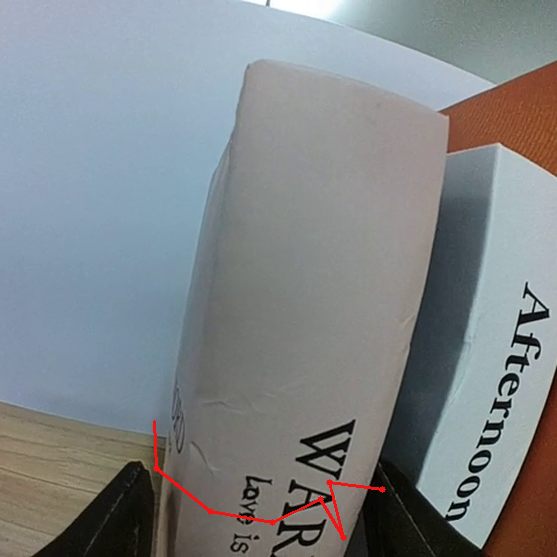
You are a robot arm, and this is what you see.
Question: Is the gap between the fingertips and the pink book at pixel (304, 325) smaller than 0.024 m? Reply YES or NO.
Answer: NO.

